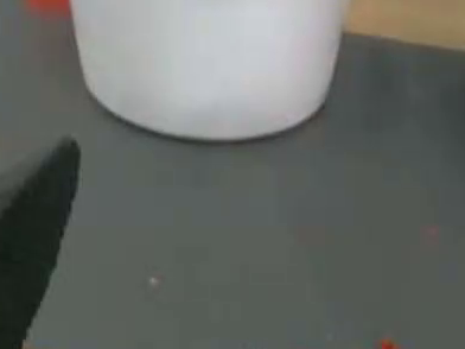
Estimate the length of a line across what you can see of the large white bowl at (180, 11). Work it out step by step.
Actual size ~ 17.7 cm
Opposite edges: (70, 1), (341, 26)
Size in pixels = sqrt((341 - 70)**2 + (26 - 1)**2) = 272 px
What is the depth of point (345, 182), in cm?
35.7
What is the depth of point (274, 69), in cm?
36.2
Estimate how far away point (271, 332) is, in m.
0.254
